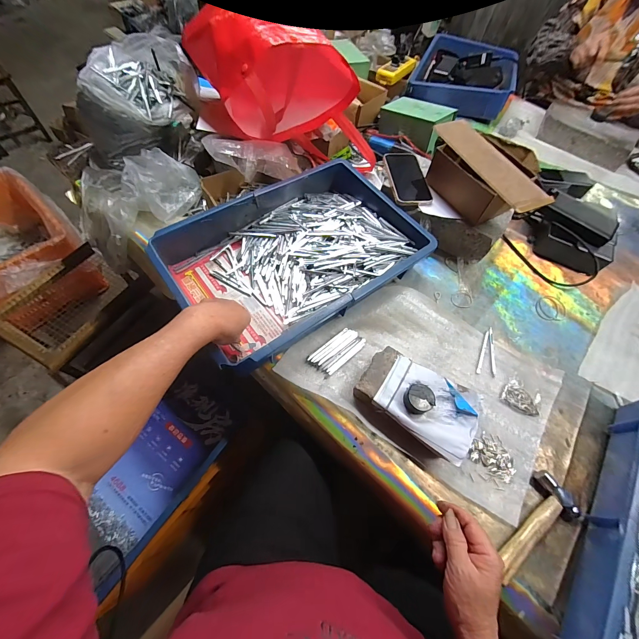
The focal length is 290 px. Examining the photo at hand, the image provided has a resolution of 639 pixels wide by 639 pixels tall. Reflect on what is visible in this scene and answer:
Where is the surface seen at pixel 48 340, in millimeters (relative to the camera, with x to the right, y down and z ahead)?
(-918, 73, 998)

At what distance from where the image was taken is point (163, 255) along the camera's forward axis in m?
0.51

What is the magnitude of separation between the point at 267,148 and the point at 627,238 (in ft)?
2.72

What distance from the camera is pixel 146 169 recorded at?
0.58 metres

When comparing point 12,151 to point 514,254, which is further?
point 12,151

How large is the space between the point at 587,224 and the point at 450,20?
4.311ft

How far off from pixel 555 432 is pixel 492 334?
175mm

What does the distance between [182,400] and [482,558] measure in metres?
0.62

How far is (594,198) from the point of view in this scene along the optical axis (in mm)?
740

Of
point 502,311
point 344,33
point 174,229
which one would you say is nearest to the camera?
point 174,229

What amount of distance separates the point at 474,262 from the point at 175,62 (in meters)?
0.71

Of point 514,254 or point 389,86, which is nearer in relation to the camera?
point 514,254

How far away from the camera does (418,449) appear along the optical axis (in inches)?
16.93

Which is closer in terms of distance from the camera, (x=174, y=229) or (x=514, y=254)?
(x=174, y=229)

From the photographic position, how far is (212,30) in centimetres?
49.9

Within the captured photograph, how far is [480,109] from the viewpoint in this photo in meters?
0.81

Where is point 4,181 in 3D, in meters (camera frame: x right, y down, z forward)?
(-1.074, -0.471, 1.003)

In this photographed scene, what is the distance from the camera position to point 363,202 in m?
0.61

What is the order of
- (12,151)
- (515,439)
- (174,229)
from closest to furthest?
(515,439)
(174,229)
(12,151)

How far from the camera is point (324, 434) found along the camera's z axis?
0.46 metres

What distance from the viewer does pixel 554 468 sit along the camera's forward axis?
1.416 feet

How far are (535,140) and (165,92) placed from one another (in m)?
0.95

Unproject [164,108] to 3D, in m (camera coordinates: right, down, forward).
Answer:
(-0.307, -0.418, 0.584)
